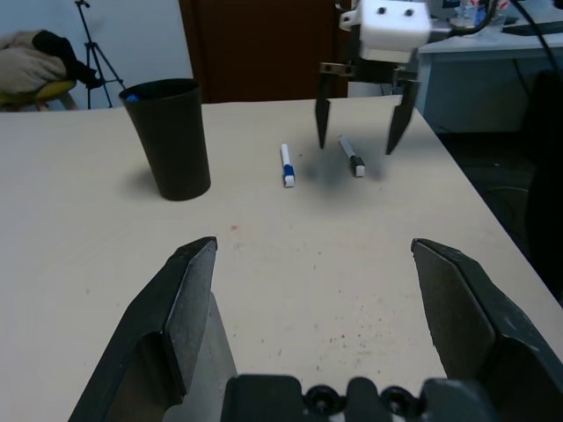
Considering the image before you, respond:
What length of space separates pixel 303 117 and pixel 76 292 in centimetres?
42.5

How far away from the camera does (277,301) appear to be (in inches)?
10.07

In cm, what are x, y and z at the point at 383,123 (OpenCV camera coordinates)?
(15.4, -13.8, 52.8)

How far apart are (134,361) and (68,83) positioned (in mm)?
1717

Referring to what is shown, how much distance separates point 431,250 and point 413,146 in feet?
1.270

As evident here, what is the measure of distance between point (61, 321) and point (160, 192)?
18.3cm

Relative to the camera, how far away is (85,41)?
195.0 centimetres

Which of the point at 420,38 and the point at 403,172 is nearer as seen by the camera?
the point at 420,38

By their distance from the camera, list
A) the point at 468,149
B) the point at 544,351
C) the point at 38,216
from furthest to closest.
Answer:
the point at 468,149 → the point at 38,216 → the point at 544,351

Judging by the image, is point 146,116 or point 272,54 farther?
point 272,54

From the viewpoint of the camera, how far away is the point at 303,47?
6.010 feet

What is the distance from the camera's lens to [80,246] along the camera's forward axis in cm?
32.7

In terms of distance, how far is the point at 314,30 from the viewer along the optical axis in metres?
1.781

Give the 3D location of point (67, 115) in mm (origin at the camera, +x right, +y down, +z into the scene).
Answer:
(-437, -199, 691)

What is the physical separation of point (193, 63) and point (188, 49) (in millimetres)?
96

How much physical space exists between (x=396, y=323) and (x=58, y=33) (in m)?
2.306

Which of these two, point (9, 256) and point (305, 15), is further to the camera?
point (305, 15)

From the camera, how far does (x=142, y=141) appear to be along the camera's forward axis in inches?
13.72

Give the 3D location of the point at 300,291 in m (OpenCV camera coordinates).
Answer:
(0.013, 0.059, 0.261)

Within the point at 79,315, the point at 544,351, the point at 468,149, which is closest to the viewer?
the point at 544,351

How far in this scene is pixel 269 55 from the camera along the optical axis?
1.858 meters

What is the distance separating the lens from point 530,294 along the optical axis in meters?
0.241

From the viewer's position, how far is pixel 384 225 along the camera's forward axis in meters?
0.321
